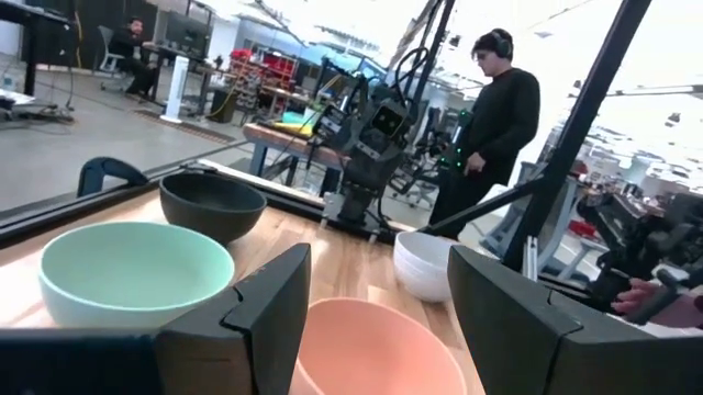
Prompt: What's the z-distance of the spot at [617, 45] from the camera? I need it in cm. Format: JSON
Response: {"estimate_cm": 65.5}

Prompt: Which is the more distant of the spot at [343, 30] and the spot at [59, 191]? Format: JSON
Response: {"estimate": "spot at [343, 30]"}

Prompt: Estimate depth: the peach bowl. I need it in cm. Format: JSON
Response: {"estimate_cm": 35.1}

